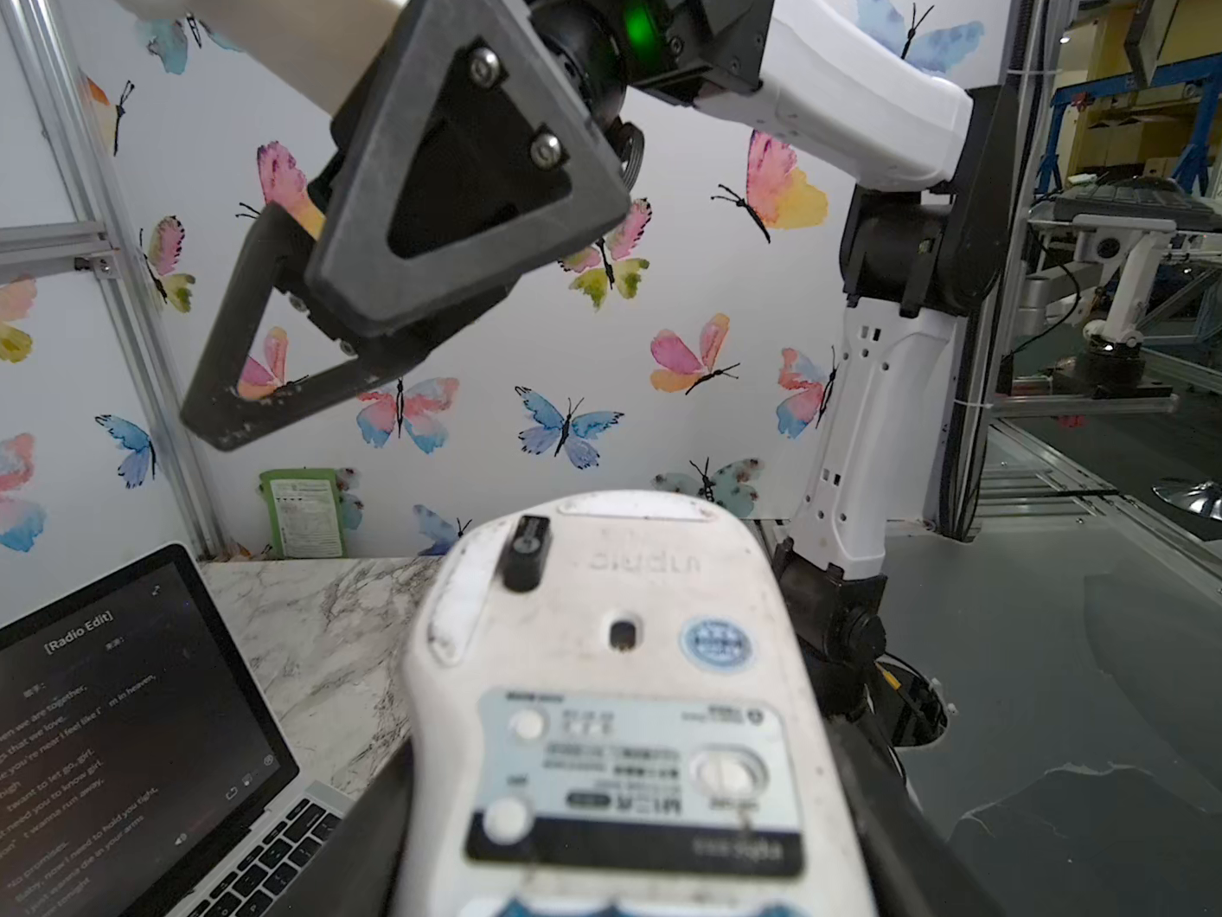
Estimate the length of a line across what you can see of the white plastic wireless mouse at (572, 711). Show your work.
Physical span ≈ 5.2 cm
Edge pixels: (409, 711), (818, 711)
Span in pixels = 818 - 409 = 409 px
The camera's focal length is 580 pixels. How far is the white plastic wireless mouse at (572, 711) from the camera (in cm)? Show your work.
Distance = focal length · physical span / span in pixels = 580 · 5.2 / 409 = 7.4 cm
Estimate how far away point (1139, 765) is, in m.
0.47
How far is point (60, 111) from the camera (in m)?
0.62
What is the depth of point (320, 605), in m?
0.69
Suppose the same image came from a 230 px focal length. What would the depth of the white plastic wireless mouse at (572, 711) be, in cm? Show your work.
Distance = focal length · physical span / span in pixels = 230 · 5.2 / 409 = 2.9 cm
